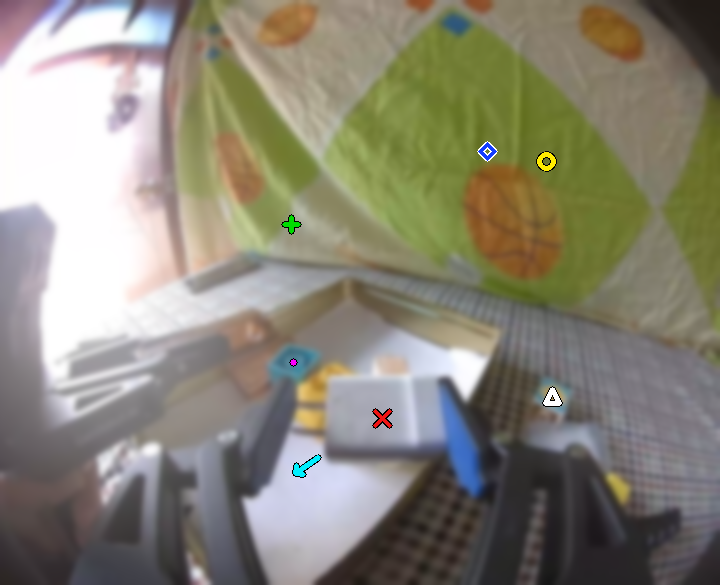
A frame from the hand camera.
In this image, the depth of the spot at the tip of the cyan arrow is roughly 162mm.
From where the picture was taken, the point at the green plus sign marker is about 492mm away.
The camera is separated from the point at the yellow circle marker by 268mm.
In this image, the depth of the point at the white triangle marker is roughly 185mm.
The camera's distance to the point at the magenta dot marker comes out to 214mm.
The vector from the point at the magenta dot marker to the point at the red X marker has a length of 131mm.
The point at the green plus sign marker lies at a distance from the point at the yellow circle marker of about 440mm.
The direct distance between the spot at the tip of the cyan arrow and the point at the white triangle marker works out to 211mm.
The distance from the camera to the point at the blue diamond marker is 298mm.
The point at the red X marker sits 100mm from the camera.
